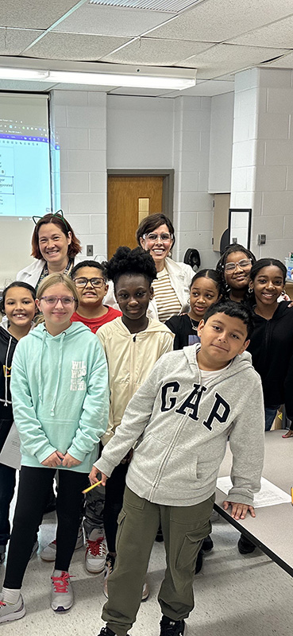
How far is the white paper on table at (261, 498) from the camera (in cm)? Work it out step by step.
Edge pixels: (221, 492), (290, 494)
Physical size across the line of sight ≈ 24.1 cm
Size in pixels = √((290 - 221)² + (494 - 492)²) = 69 px
Focal length ≈ 550 px
Depth = focal length · physical size / size in pixels = 550 · 24.1 / 69 = 192.1 cm
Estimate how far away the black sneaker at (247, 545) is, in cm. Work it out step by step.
Edge pixels: (239, 539), (253, 551)
Physical size across the line of sight ≈ 9.0 cm
Size in pixels = √((253 - 239)² + (551 - 539)²) = 18 px
Depth = focal length · physical size / size in pixels = 550 · 9.0 / 18 = 275.0 cm
